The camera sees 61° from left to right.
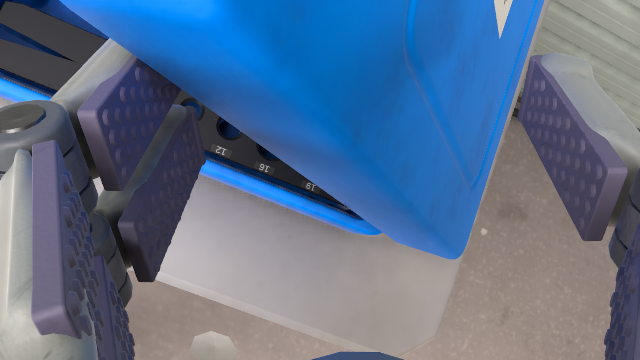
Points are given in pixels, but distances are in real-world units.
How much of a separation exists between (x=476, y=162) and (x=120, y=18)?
7.64 inches

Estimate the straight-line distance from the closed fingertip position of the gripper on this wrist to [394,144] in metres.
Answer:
0.019

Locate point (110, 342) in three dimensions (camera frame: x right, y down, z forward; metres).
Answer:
(-0.033, 0.026, 0.086)

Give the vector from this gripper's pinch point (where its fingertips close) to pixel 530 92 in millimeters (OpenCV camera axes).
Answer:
(44, -6, 2)

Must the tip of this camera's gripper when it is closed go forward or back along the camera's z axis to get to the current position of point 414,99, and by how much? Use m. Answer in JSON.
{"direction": "forward", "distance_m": 0.019}

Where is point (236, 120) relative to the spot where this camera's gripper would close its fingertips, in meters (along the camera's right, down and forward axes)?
(-0.028, 0.002, -0.004)

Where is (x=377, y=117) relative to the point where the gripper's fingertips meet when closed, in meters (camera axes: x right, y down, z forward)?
(0.005, 0.001, -0.002)

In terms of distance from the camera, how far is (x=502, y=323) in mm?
1274

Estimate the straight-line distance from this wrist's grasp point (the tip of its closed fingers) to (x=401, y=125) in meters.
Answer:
0.020

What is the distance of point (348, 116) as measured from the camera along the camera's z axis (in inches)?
4.54

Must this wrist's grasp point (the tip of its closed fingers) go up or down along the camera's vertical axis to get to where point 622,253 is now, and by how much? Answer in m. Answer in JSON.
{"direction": "down", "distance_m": 0.030}

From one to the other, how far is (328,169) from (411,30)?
42 mm

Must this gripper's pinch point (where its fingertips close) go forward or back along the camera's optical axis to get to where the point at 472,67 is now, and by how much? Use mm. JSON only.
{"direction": "forward", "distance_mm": 66}

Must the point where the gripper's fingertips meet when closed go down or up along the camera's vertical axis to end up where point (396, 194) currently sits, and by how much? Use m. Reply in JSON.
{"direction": "down", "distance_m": 0.020}

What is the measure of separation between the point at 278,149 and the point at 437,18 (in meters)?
0.057

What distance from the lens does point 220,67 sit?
0.297 ft

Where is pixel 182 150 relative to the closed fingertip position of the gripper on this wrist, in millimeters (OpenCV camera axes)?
(-43, 9, 4)

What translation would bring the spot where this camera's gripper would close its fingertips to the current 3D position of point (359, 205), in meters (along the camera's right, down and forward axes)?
(0.006, 0.025, 0.064)

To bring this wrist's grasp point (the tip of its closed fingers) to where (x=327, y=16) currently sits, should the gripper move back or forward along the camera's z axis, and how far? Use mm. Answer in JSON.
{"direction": "back", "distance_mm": 34}

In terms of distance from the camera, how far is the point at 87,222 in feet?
0.295
